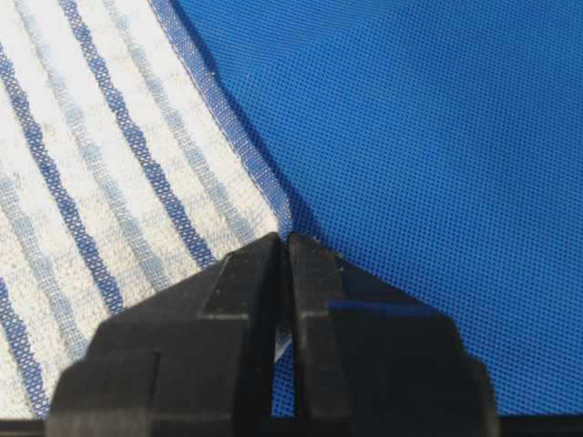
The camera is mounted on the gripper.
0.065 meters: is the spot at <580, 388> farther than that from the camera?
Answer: Yes.
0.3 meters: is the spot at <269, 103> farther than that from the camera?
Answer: No.
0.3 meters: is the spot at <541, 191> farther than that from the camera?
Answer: No.
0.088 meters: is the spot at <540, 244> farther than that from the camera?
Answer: Yes.
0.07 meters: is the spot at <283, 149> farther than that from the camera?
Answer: Yes.
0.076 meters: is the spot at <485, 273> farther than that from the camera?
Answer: Yes.
